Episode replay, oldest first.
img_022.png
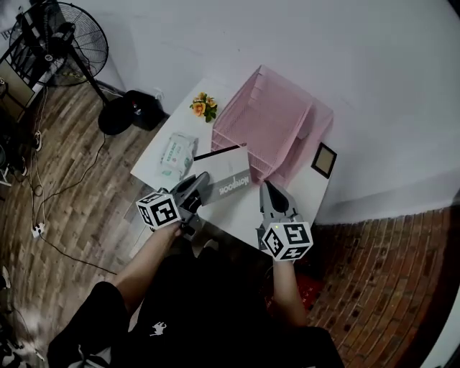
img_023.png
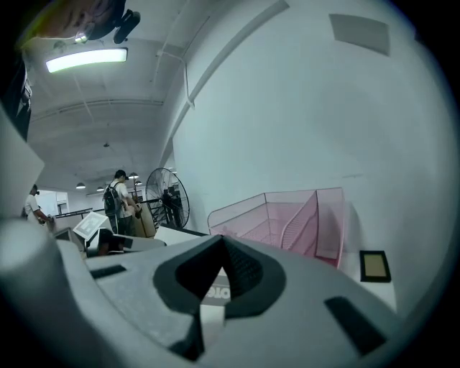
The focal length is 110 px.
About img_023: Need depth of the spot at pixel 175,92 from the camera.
roughly 1.412 m
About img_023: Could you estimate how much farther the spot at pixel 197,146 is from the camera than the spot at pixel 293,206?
roughly 0.659 m
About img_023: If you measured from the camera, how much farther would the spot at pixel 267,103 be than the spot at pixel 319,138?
roughly 0.125 m
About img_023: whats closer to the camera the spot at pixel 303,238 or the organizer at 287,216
the spot at pixel 303,238
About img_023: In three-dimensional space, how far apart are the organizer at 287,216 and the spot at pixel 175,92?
roughly 2.272 m
